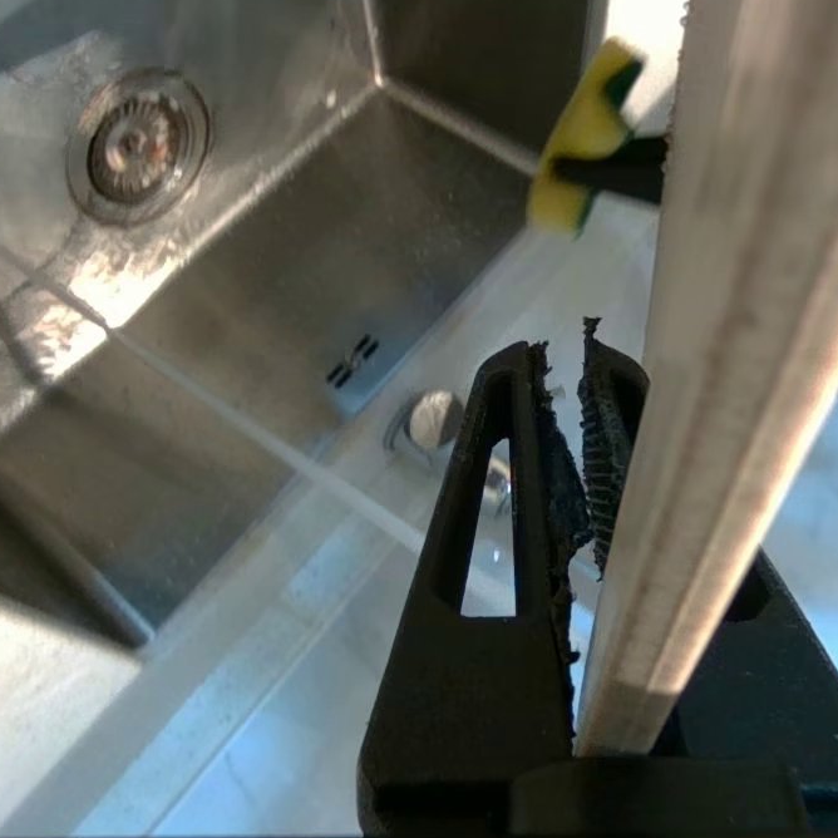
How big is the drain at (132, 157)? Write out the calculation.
True size ≈ 11.3 cm
Edges: (100, 221), (175, 73)
Size in the image = √((175 − 100)² + (221 − 73)²) = 166 px
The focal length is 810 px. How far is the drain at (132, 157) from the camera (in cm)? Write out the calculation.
Depth = focal length × true size ÷ size in the image = 810 × 11.3 ÷ 166 = 55.1 cm
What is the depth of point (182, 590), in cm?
55.0
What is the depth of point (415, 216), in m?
0.694
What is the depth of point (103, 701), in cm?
49.1
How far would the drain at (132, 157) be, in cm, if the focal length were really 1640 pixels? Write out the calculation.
Depth = focal length × true size ÷ size in the image = 1640 × 11.3 ÷ 166 = 111.6 cm
